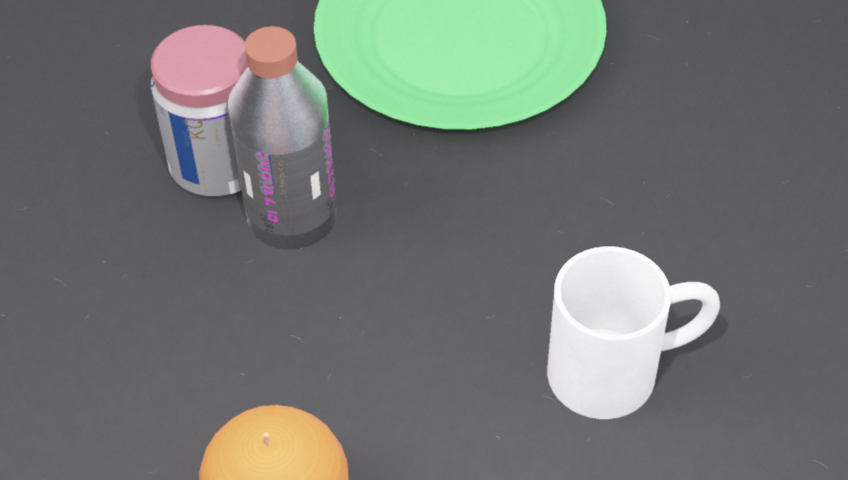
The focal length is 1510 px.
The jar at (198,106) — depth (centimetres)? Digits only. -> 94.8
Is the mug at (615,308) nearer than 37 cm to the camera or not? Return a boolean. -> false
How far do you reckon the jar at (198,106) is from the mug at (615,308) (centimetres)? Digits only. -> 28.9
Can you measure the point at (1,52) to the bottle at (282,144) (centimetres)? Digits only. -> 31.0
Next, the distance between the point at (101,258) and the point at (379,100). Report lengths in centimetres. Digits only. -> 22.0
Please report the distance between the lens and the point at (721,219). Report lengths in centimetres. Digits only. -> 100.2
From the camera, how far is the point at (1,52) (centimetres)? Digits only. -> 110.9
